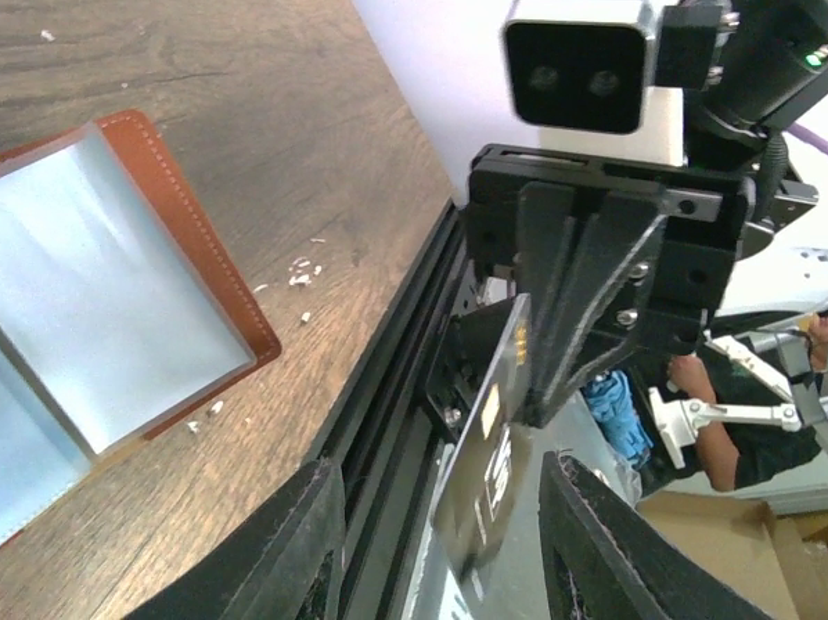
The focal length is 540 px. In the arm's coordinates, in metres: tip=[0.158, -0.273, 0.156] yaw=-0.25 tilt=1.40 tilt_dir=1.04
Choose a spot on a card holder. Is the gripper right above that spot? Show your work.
Card holder: pixel (115, 302)
Where the gripper would land: left of the image
Offset right in the image ≈ -0.027 m (measured in the arm's xy plane; from this camera angle, the point appears right of the landing spot)
Offset up in the image ≈ 0.086 m
Image right, in the arm's axes = (cos(yaw), sin(yaw)) = (cos(-0.25), sin(-0.25)) = (0.969, -0.247)
Image up, in the arm's axes = (-sin(yaw), cos(yaw)) = (0.247, 0.969)
Move = offset right × image right + offset up × image up = -0.027 × (0.969, -0.247) + 0.086 × (0.247, 0.969) = (-0.005, 0.090) m
Target = tip + move = (0.158, -0.273) + (-0.005, 0.090) = (0.153, -0.183) m
Distance to move = √((-0.005)² + 0.090²) = 0.090 m
Lined up (within 0.02 m)? 0.090 ≥ 0.02, so no
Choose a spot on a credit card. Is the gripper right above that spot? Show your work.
Credit card: pixel (486, 433)
Where the gripper would land: left of the image
Offset right in the image ≈ 0.017 m
Offset up in the image ≈ 0.020 m
Image right, in the arm's axes = (cos(yaw), sin(yaw)) = (cos(-0.25), sin(-0.25)) = (0.969, -0.247)
Image up, in the arm's axes = (-sin(yaw), cos(yaw)) = (0.247, 0.969)
Move = offset right × image right + offset up × image up = 0.017 × (0.969, -0.247) + 0.020 × (0.247, 0.969) = (0.021, 0.015) m
Target = tip + move = (0.158, -0.273) + (0.021, 0.015) = (0.179, -0.258) m
Distance to move = √(0.021² + 0.015²) = 0.026 m
Lined up (within 0.02 m)? 0.026 ≥ 0.02, so no
